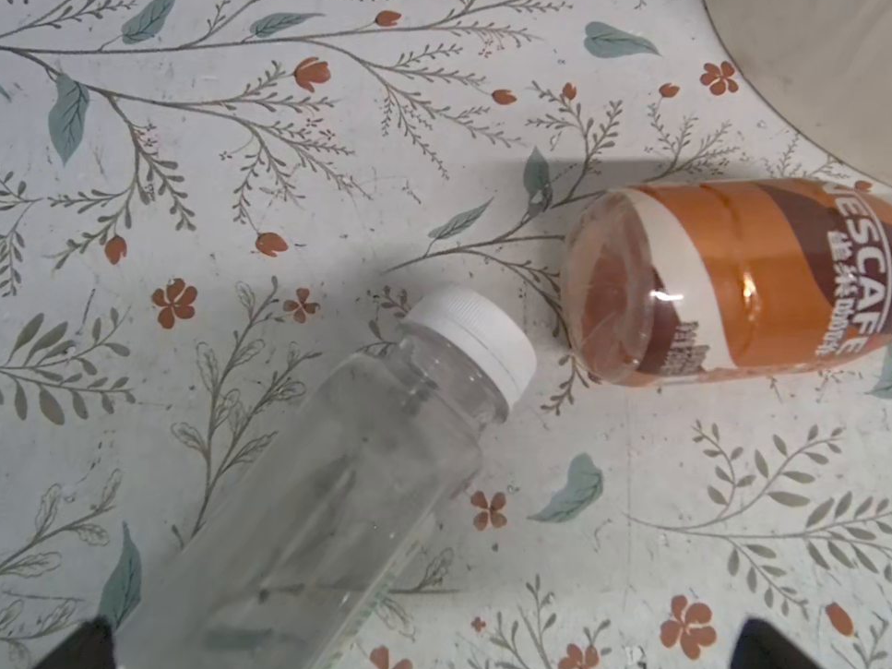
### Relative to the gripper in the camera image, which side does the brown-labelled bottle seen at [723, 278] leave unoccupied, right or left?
Left

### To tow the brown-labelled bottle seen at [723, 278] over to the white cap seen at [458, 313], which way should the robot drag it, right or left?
Left

